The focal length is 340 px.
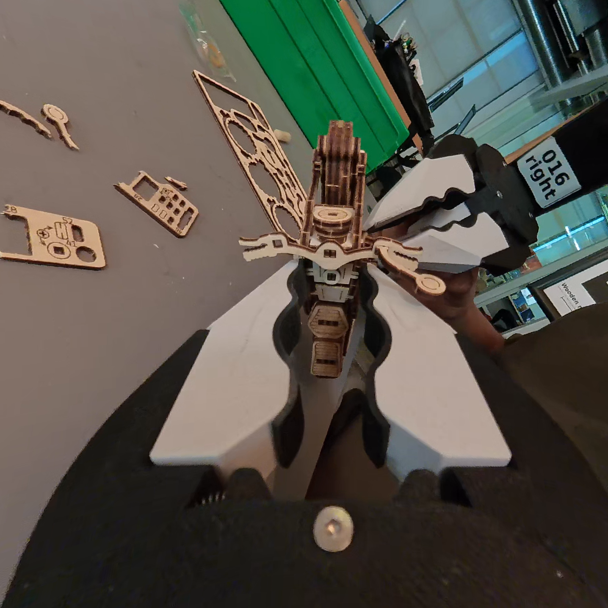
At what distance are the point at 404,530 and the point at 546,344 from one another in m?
0.290

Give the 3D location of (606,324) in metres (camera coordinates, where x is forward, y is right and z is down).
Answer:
(0.245, 0.241, 0.016)

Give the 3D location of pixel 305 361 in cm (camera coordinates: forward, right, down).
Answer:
(23.4, 0.4, 3.9)

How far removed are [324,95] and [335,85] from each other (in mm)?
18

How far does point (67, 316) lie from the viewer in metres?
0.134

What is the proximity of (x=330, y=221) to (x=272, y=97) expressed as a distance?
360 millimetres

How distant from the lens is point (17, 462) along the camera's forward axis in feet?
0.354

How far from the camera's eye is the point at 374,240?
0.387 ft

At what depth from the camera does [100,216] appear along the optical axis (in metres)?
0.163

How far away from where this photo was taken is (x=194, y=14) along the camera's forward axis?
30.0 cm

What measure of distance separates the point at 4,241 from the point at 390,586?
0.154m

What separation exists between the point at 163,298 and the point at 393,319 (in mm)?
116

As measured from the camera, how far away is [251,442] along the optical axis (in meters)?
0.068

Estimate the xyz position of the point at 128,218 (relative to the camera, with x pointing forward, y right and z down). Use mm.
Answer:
(173, -82, -41)

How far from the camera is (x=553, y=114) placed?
4422 millimetres

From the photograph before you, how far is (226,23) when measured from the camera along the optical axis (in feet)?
1.287

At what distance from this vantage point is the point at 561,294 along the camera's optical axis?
26.70 inches
